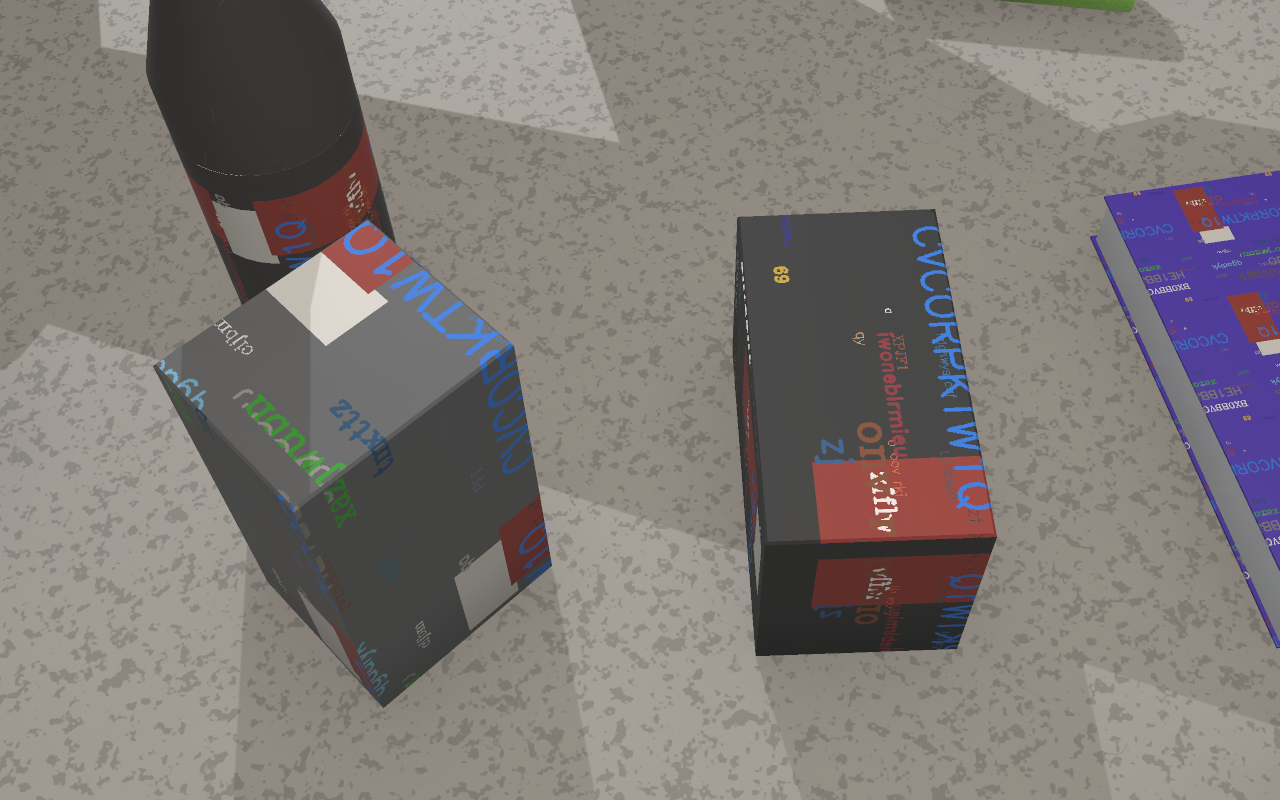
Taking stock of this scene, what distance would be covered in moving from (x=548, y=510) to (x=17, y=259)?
25.0cm

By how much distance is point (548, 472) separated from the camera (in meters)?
0.513

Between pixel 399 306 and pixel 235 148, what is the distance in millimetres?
84

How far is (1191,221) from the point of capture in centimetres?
53.9

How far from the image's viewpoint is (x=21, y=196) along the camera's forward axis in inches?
23.53

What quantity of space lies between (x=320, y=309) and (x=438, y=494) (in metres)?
0.061

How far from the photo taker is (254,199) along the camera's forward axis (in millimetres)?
451

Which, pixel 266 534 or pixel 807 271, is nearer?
pixel 266 534

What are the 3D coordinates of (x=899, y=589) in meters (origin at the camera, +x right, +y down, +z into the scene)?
(0.078, 0.057, 0.433)

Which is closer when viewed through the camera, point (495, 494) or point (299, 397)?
point (299, 397)

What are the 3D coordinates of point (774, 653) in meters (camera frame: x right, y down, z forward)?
(0.044, 0.083, 0.469)

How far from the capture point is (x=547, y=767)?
45.2cm

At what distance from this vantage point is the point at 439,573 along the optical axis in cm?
43.5

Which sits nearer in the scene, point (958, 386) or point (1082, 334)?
point (958, 386)

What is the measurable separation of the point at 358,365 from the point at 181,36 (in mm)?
113

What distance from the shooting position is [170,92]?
0.424m

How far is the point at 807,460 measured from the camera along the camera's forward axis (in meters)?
0.422
